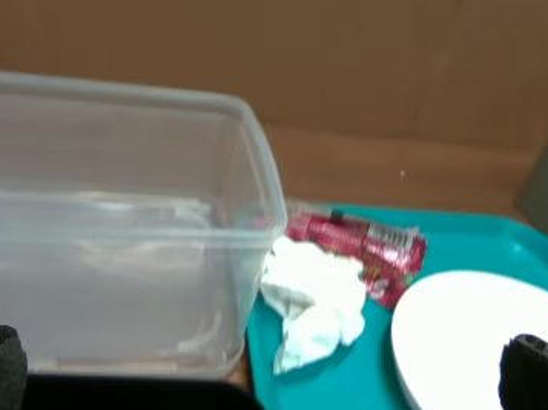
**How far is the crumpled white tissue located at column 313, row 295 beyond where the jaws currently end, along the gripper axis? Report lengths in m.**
0.182 metres

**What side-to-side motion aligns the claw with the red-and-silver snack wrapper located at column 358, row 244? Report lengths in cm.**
7.0 centimetres to the right

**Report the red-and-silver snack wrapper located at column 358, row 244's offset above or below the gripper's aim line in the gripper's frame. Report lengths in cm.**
13.8 centimetres down

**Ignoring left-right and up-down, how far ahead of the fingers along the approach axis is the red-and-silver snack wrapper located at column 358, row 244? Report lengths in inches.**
9.6 inches

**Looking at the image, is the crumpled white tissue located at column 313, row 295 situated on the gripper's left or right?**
Right

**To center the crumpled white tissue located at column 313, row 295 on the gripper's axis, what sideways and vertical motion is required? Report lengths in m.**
0.031 metres to the right; 0.135 metres down

